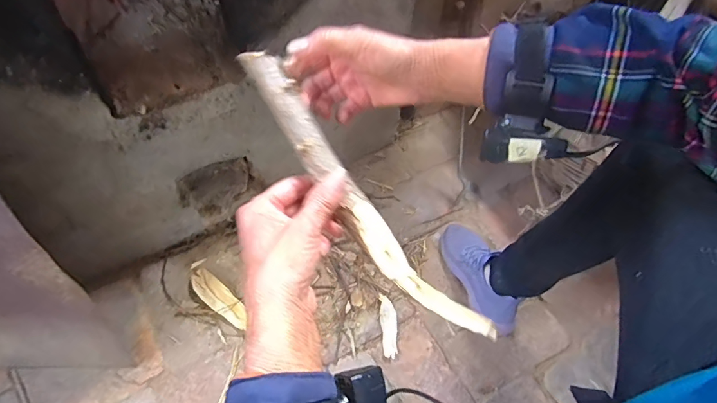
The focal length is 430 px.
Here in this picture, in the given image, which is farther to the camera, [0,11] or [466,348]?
[466,348]

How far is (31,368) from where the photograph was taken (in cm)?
74.8

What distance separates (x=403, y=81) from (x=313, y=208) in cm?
14.7

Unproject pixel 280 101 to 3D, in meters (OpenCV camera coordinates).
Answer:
(-0.064, -0.082, 0.351)

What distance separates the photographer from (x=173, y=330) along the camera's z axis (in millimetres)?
794

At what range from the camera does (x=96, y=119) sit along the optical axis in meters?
0.61

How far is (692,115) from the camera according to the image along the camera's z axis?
297mm

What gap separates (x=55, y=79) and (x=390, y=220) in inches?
24.83

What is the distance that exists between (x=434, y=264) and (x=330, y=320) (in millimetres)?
245

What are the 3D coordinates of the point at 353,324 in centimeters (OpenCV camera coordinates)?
(-1.0, 23.3, 81.7)

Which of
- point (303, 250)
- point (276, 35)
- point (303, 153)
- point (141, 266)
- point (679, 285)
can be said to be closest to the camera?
point (303, 250)

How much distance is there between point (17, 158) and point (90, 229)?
7.40 inches

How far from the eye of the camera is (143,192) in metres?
0.76

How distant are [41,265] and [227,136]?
34.3cm

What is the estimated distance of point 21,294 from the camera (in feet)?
1.95

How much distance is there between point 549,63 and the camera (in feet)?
1.08

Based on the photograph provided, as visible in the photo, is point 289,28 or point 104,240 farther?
point 104,240

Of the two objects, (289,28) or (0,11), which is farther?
(289,28)

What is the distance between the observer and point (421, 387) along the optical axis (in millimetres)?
768

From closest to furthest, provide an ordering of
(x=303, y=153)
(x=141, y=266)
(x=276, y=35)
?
1. (x=303, y=153)
2. (x=276, y=35)
3. (x=141, y=266)

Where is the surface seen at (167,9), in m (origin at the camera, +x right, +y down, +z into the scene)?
(-0.334, -0.335, 0.745)

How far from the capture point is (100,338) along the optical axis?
72.3 cm

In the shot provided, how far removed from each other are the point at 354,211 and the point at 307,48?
14.1 cm
